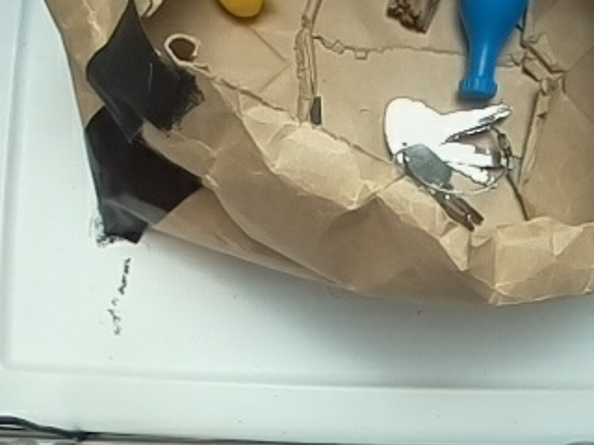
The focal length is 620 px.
What is the Euclidean distance between point (80, 41) and point (526, 75)? Report lengths in centimetres. -> 21.2cm.
From the camera, how far is point (526, 75)? Report lengths in centimetres. -> 30.6cm.
Find the distance between point (372, 47) and point (466, 93). Report lengths in centimetres. -> 5.1cm.
Give me the depth of point (260, 392). Report lengths in centimetres. -> 27.5cm.
Camera-to-point (25, 442) range? Report lengths in centimetres. -> 27.3cm.
Estimate the distance that separates point (464, 316) and point (260, 392). Report lengths in centimetres. -> 10.0cm.
What's the depth of point (80, 41) in this frame? Report lengths in centimetres. -> 19.4cm.
distance from camera to point (464, 316)? Report lengths in centimetres. -> 28.0cm.
